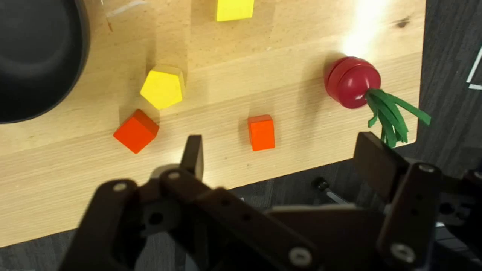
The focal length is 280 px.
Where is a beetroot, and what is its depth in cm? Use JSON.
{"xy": [352, 82], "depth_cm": 29.4}
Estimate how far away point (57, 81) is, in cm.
29.4
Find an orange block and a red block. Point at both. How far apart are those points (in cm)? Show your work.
Orange block: at (261, 133), depth ≈ 34.0 cm
Red block: at (136, 131), depth ≈ 32.2 cm
Gap across the image ≈ 14.7 cm
Depth gap = 34.0 - 32.2 = 1.8 cm
Total distance = sqrt(gap across the image^2 + depth gap^2) = sqrt(14.7^2 + 1.8^2) = 14.8 cm
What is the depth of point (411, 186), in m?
0.093
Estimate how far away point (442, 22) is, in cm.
115.5
